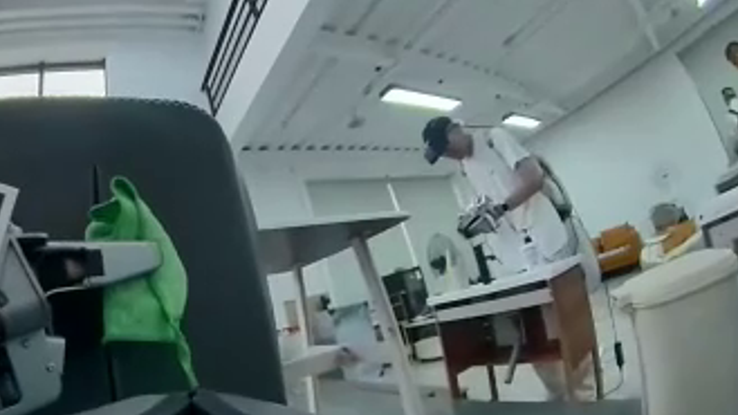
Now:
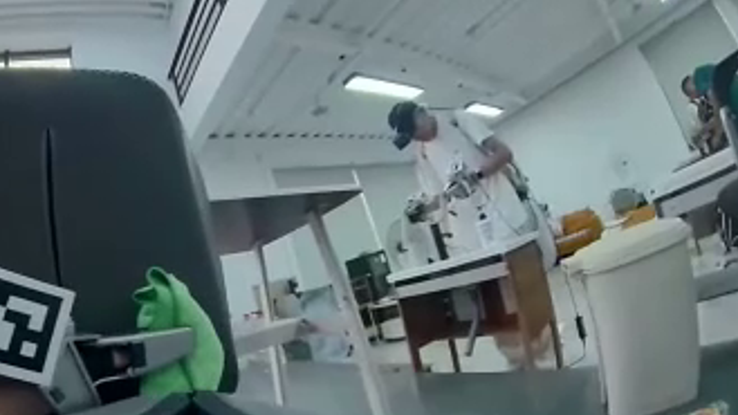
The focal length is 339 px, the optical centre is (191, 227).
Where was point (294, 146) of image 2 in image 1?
[329, 159]
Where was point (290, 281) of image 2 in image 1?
[322, 297]
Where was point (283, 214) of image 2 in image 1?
[326, 236]
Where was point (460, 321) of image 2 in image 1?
[500, 347]
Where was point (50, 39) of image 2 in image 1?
[85, 50]
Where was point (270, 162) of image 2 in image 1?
[303, 175]
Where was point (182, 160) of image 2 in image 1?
[237, 198]
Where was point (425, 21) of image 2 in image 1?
[462, 31]
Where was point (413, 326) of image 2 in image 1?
[452, 351]
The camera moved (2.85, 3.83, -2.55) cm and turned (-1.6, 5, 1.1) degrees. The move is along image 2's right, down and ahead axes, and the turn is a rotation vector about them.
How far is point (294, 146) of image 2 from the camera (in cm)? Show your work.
Same point in image 1: (329, 159)
Lens distortion: small
Corrected for the turn = (329, 159) rotated by (1.6, -5, -1.1) degrees = (295, 149)
Parallax in y = 149 − 146 = 3 px, too small to triangulate
Estimated depth ≈ 482.2 cm
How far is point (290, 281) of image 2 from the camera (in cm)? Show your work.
Same point in image 1: (322, 297)
Lens distortion: small
Corrected for the turn = (322, 297) rotated by (1.6, -5, -1.1) degrees = (290, 283)
Parallax in y = 283 − 281 = 2 px, too small to triangulate
Estimated depth ≈ 407.6 cm
